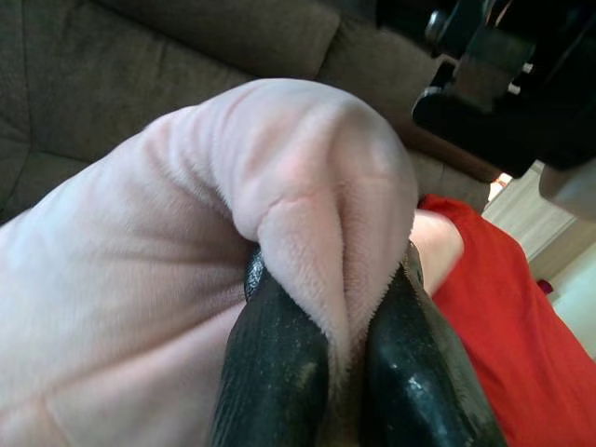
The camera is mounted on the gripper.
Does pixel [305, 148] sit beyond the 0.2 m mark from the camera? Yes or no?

no

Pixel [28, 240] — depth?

approx. 0.115 m

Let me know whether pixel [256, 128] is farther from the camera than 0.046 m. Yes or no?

yes

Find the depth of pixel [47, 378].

approx. 0.089 m

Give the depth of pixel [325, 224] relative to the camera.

approx. 0.061 m

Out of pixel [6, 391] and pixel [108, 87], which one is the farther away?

pixel [108, 87]

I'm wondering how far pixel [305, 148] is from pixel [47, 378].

approx. 0.082 m

